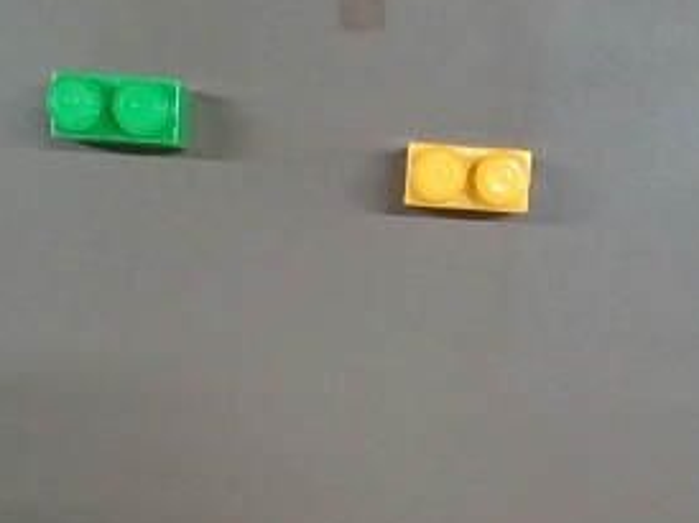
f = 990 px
[request] From the camera's view, which side of the green brick at (100, 110) faces away from the yellow block at (447, 177), left or right, so a sideways reach there won't hit the yellow block at (447, 177)?
[reply] left
[request] The arm nudges the green brick at (100, 110) directly toward the yellow block at (447, 177). In which image direction does the green brick at (100, 110) move, right or left?
[reply] right
